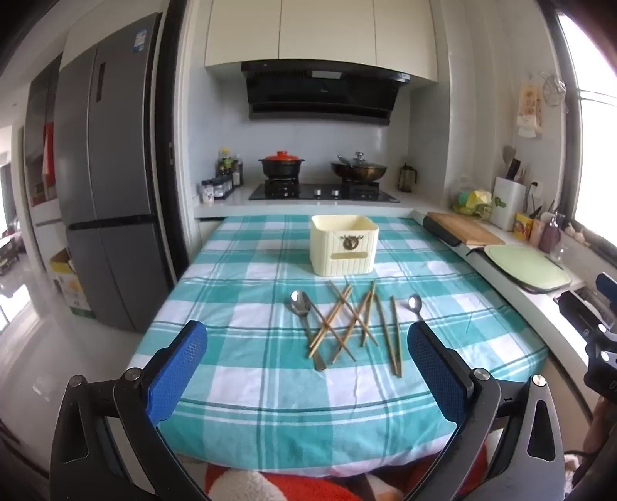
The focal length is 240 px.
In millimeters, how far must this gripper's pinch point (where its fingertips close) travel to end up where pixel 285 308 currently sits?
375

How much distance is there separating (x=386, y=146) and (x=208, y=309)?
1516 millimetres

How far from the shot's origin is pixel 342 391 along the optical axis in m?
0.31

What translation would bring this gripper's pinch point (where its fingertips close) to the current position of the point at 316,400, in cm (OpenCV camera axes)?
(1.5, 17.4, 16.7)

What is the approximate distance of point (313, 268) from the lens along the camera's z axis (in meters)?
0.65

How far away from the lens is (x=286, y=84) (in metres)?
1.09

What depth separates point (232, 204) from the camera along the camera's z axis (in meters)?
1.04

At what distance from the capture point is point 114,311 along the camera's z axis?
117.5cm

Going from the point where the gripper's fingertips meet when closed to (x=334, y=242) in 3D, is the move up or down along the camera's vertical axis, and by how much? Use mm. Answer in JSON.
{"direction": "up", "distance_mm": 65}

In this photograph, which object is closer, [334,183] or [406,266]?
[406,266]

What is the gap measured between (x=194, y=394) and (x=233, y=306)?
23.0 centimetres

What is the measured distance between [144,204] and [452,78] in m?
1.69

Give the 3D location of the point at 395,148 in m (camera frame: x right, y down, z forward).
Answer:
(0.622, -0.746, 1.464)

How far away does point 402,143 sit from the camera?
1448 mm

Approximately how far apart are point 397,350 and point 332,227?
40.2 cm

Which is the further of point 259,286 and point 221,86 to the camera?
point 221,86

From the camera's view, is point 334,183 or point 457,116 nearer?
point 457,116

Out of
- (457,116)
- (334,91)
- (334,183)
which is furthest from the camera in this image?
(334,183)

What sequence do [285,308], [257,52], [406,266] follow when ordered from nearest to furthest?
1. [285,308]
2. [406,266]
3. [257,52]

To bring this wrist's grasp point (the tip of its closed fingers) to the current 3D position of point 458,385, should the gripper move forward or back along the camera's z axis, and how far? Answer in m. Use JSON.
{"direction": "back", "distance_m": 0.069}

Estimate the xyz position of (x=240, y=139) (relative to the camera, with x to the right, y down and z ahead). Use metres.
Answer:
(-0.430, -0.757, 1.388)

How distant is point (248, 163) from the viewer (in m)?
1.46

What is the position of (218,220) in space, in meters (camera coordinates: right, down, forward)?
(-0.409, -0.160, 1.041)

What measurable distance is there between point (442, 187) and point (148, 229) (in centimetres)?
152.3

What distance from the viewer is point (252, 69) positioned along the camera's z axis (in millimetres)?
899

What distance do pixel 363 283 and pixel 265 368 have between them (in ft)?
1.09

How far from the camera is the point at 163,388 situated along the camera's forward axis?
65 millimetres
